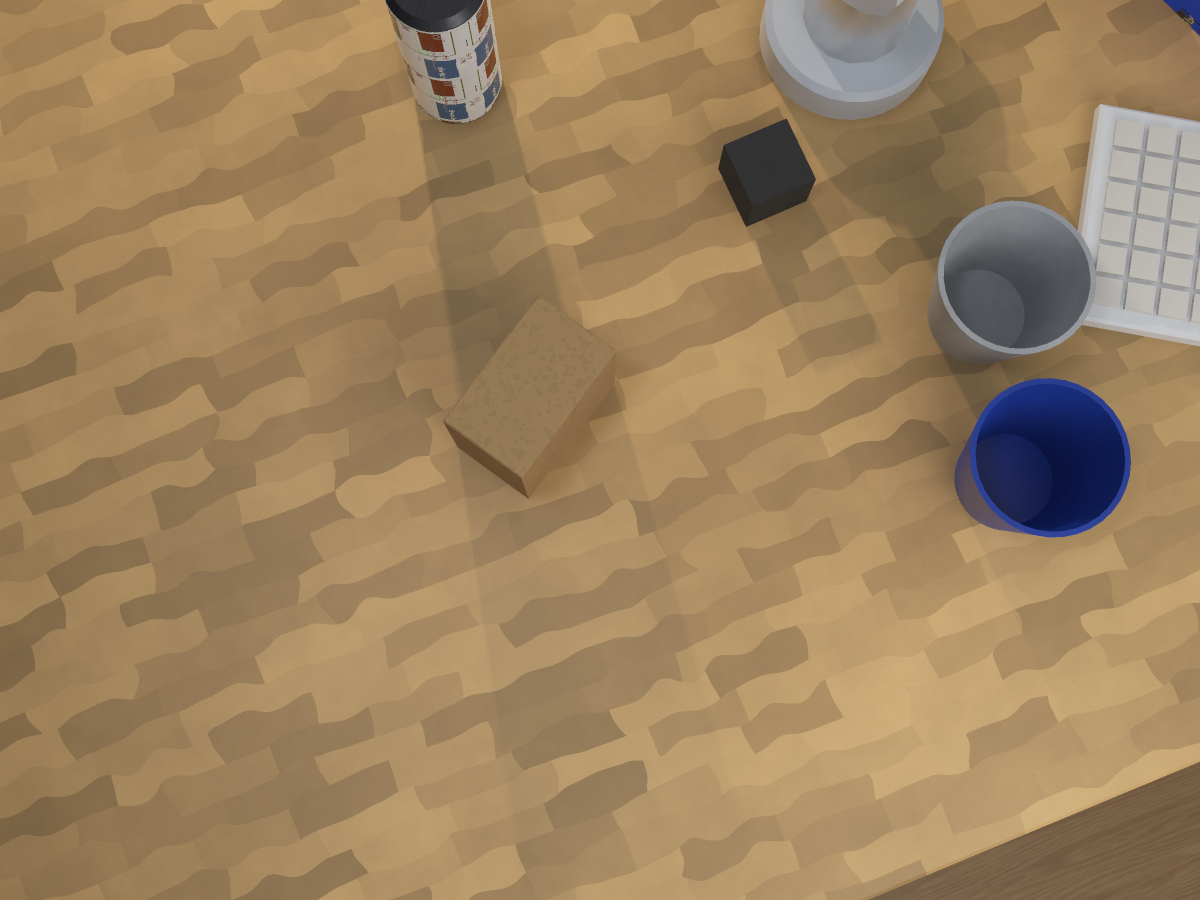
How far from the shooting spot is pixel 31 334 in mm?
866

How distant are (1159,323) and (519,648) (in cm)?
40.6

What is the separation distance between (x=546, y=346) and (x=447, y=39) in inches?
6.46

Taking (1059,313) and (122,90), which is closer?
(1059,313)

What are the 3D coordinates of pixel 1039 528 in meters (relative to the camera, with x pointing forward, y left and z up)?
(0.796, -0.232, -0.041)

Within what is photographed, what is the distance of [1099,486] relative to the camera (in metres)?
0.791

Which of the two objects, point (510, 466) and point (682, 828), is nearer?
point (510, 466)

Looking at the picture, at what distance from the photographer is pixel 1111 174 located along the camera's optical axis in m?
0.865

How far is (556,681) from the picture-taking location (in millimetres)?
836

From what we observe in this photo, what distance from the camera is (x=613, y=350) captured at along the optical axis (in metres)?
0.776

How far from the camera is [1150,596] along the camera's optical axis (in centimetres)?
84.5

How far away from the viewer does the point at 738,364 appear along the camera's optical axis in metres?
0.865

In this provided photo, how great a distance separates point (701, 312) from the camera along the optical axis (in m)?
0.869

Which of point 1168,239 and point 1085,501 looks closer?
point 1085,501

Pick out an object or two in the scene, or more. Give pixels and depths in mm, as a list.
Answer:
- block [766, 172]: 842 mm

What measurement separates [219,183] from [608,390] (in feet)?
0.849

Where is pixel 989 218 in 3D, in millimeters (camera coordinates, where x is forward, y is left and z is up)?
(805, -208, 124)

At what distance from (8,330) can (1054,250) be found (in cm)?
58.9
